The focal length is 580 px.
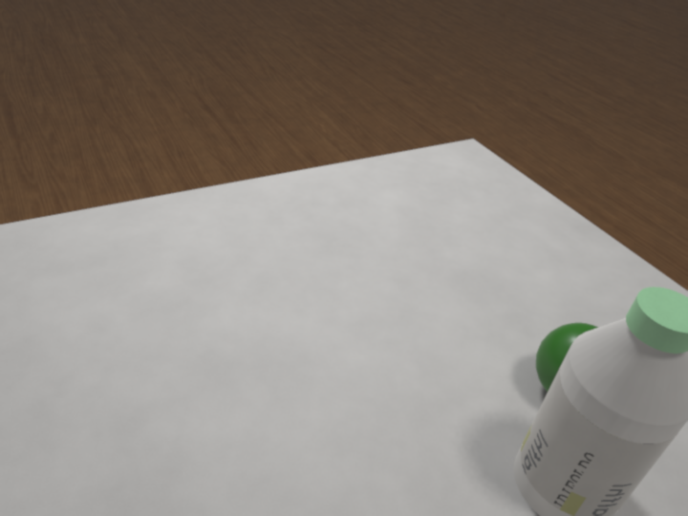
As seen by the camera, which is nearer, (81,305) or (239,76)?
(81,305)

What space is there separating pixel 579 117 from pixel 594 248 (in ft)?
7.022

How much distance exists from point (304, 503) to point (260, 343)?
0.124 metres

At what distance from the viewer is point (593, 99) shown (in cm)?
263.2

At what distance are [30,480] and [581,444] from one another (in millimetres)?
295

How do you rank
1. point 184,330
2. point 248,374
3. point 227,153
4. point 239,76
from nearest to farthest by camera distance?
1. point 248,374
2. point 184,330
3. point 227,153
4. point 239,76

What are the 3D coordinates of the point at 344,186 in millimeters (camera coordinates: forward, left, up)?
(592, 0, 73)

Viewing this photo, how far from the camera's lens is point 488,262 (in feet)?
1.689

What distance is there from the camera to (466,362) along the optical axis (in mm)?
417

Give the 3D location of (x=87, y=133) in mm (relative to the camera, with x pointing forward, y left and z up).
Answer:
(1927, 859, 418)

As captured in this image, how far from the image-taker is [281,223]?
531 millimetres

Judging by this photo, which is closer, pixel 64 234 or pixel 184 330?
pixel 184 330

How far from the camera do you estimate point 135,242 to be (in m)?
0.488

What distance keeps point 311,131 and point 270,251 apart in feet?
5.480

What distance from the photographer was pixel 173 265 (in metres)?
0.470

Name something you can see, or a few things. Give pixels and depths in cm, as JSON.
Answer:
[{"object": "bottle", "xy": [609, 411], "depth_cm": 26.8}]

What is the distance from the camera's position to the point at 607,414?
0.884ft

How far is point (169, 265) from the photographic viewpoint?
1.539 ft
